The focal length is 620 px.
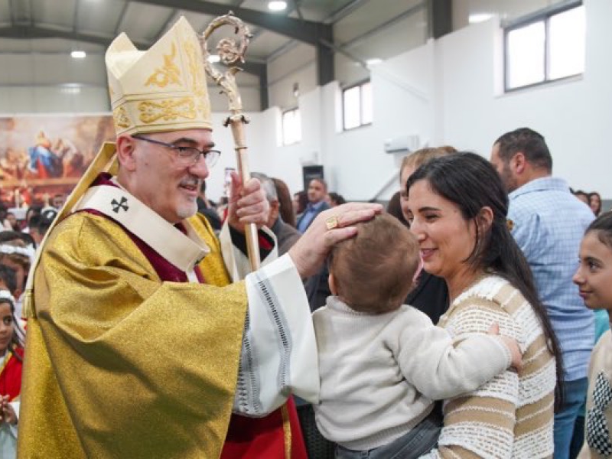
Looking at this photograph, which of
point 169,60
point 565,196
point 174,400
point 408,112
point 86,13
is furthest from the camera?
point 86,13

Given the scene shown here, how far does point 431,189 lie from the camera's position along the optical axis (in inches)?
59.4

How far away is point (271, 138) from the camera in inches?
749

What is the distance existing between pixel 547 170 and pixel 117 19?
50.2ft

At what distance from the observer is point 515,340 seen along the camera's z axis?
1.32 meters

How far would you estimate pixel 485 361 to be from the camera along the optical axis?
123cm

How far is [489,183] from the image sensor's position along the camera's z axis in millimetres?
1510

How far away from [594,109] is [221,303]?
714 centimetres

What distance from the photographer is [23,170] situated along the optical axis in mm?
17682

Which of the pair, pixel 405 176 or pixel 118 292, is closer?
pixel 118 292

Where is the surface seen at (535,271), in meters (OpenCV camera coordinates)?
(1.11, 0.20, 2.97)

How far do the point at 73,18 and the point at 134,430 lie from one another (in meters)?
17.6

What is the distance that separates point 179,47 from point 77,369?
957 millimetres

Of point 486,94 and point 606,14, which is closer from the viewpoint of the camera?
point 606,14

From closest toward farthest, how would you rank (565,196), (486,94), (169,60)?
1. (169,60)
2. (565,196)
3. (486,94)

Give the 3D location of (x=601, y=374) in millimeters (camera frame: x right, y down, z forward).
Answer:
(935, 459, 1940)

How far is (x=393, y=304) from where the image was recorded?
1.31 m

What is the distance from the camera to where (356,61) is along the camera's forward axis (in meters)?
13.4

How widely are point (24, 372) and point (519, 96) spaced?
825 centimetres

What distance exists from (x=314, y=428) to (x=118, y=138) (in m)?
1.00

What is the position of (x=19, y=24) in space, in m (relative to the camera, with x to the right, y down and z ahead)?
(-7.89, -5.64, 17.37)

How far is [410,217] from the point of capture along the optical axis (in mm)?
2493

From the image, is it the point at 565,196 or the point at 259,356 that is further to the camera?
the point at 565,196
